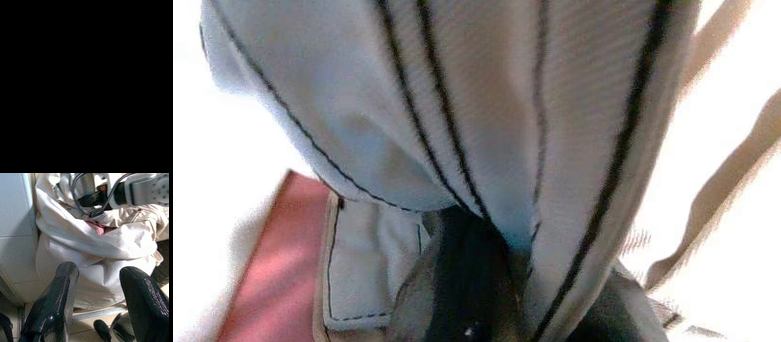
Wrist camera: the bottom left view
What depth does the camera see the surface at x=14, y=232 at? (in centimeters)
36.5 cm
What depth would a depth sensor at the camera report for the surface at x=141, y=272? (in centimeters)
8.5 cm
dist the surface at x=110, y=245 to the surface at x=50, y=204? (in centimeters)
13.6 cm
